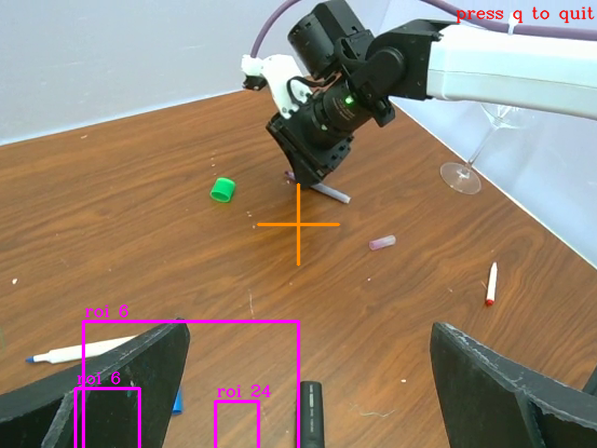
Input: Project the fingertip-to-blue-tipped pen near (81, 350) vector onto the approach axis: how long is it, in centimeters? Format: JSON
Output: {"answer_cm": 12.4}
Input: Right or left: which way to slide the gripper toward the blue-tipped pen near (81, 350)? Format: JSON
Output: {"answer": "left"}
